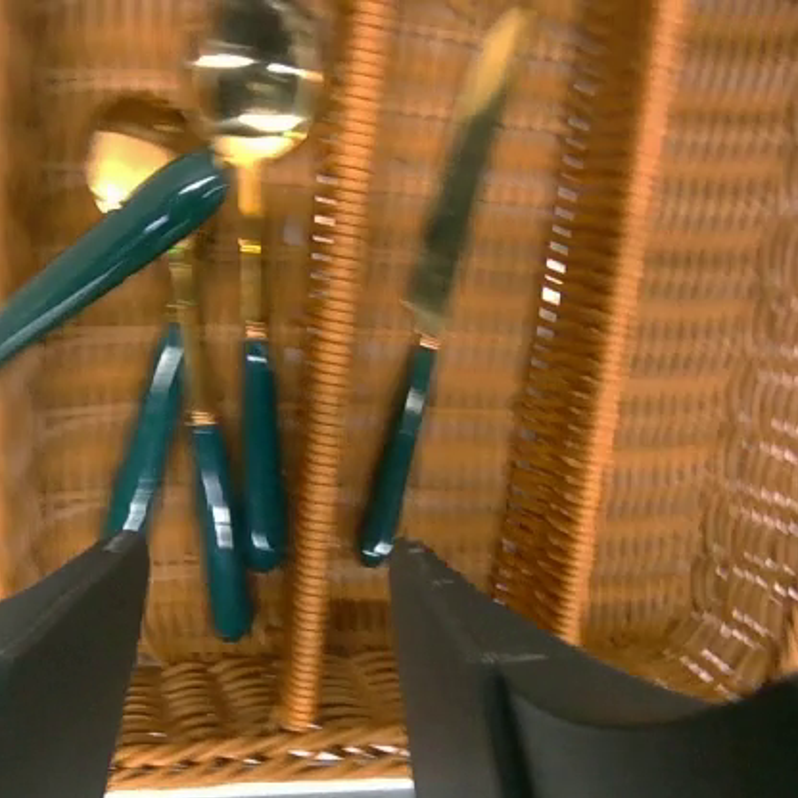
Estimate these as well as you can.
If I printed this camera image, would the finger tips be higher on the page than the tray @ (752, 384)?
no

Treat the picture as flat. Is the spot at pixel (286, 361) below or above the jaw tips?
above

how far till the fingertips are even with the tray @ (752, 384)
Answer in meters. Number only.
0.128

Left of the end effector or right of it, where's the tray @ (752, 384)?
right

